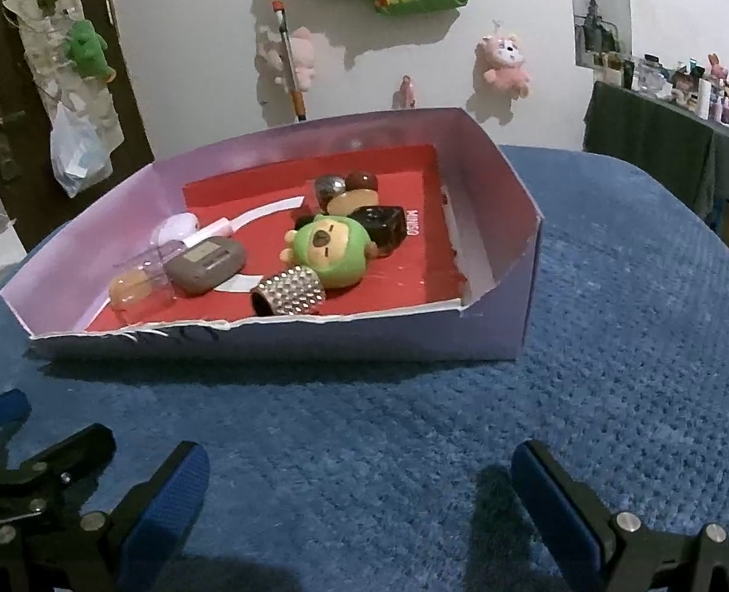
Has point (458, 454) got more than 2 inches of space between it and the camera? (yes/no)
Yes.

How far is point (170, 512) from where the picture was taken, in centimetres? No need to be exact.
About 7 centimetres.

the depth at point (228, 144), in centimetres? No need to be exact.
29 centimetres.

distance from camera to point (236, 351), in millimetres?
I'd say 144 millimetres.

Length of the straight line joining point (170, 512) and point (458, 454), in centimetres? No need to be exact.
Just about 9 centimetres.

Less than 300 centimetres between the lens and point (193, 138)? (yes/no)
Yes.

